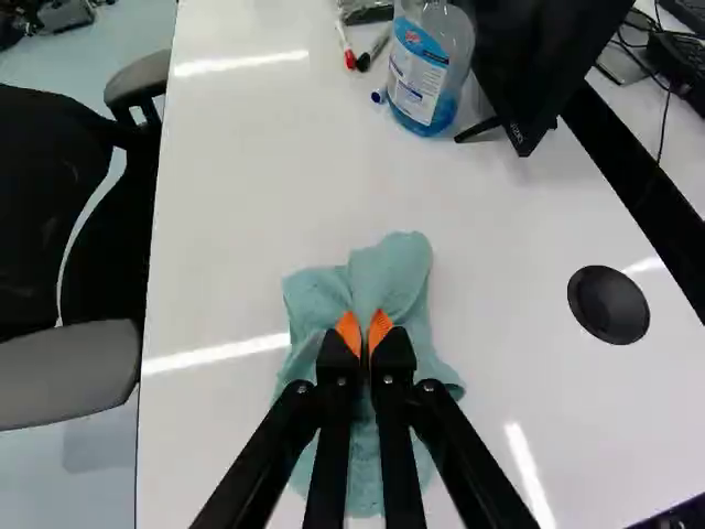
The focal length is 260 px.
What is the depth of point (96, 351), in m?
0.26
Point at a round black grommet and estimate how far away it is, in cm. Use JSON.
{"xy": [608, 303], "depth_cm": 28.0}
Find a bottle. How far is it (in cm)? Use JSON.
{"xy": [432, 32], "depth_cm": 27.3}
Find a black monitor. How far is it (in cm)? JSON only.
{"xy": [537, 49], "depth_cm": 25.7}
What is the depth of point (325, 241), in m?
0.31
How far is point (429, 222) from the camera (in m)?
0.32
